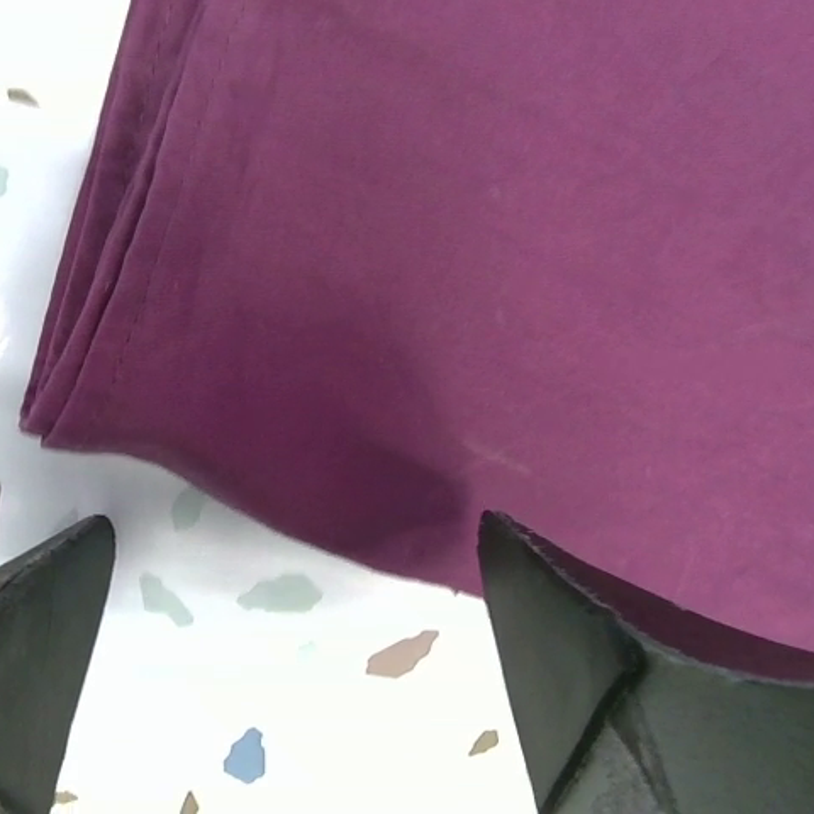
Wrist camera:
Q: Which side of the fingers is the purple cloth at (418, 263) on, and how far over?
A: 1.0 inches right, approximately.
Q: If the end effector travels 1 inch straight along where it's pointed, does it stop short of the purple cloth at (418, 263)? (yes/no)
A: yes
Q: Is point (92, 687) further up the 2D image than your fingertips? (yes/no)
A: No.
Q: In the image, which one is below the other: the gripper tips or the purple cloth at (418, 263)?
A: The gripper tips appear below the purple cloth at (418, 263) in the image.
